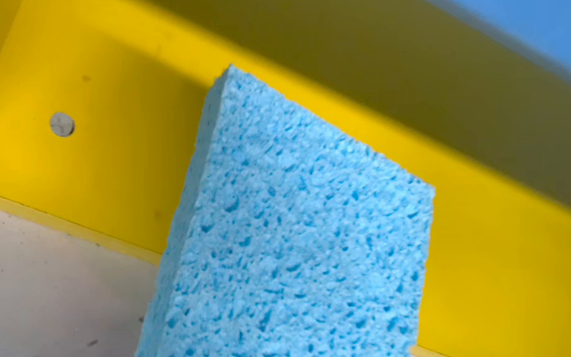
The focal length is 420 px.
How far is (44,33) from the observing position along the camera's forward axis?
0.557ft

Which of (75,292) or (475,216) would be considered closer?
(75,292)

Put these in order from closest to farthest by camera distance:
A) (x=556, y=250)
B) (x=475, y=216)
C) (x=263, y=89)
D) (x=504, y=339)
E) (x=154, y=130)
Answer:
(x=263, y=89), (x=154, y=130), (x=504, y=339), (x=475, y=216), (x=556, y=250)

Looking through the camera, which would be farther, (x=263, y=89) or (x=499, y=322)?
(x=499, y=322)

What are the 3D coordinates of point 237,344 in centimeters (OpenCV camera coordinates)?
(-1.1, 3.7, 9.5)

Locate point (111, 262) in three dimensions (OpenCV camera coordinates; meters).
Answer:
(-0.071, 0.031, 0.158)

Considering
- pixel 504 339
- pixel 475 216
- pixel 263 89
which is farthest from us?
pixel 475 216

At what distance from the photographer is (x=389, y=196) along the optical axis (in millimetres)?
142

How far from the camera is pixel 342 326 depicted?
0.380 feet

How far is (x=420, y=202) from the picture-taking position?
14.9cm

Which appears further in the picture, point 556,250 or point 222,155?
point 556,250

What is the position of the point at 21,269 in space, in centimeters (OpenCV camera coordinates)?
(-10.0, 3.0, 13.8)

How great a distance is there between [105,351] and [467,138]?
9.00 inches

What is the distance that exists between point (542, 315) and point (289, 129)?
204mm

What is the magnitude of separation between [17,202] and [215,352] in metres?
0.100

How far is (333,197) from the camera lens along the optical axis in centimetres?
13.1

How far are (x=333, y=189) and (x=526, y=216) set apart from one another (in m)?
0.194

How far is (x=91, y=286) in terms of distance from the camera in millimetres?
150

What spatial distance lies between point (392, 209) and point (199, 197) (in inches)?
2.45

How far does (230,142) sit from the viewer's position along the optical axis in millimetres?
120

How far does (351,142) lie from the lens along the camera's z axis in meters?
0.144

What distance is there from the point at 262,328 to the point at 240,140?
0.049 meters

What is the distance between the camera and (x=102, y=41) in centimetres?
18.3
